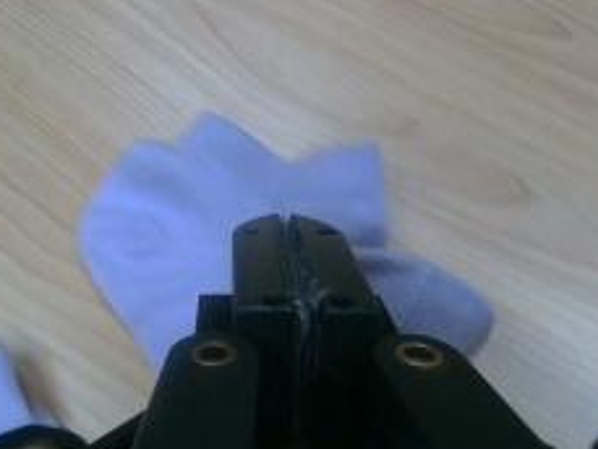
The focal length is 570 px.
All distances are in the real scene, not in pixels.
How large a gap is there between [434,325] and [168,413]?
0.395 ft

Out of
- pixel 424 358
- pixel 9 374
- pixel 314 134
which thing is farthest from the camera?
pixel 314 134

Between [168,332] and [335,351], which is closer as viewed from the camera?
[335,351]

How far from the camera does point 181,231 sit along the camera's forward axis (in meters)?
0.18

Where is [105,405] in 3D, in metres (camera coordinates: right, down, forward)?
(-0.059, 0.055, 0.165)

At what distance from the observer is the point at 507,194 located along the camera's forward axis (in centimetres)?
19.3

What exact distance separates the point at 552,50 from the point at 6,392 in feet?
0.69

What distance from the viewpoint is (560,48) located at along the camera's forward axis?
0.701ft

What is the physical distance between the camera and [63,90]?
0.672ft

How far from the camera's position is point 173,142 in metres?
0.20

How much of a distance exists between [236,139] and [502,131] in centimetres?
8.9

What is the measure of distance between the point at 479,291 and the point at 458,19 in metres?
0.10

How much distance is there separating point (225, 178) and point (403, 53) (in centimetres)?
8.0

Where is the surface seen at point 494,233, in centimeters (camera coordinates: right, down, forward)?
(6.1, 0.3, 18.8)

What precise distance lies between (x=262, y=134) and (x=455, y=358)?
0.14m

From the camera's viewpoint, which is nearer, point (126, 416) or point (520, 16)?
point (126, 416)

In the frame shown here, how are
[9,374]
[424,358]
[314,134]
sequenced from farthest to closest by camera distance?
1. [314,134]
2. [9,374]
3. [424,358]

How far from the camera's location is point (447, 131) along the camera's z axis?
0.20 m

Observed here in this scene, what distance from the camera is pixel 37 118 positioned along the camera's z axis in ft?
0.66

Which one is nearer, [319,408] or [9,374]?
[319,408]

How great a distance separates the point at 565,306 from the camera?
18.0cm

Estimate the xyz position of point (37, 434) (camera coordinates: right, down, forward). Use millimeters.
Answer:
(-28, 23, 57)

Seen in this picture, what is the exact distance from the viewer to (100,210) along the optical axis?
185 millimetres
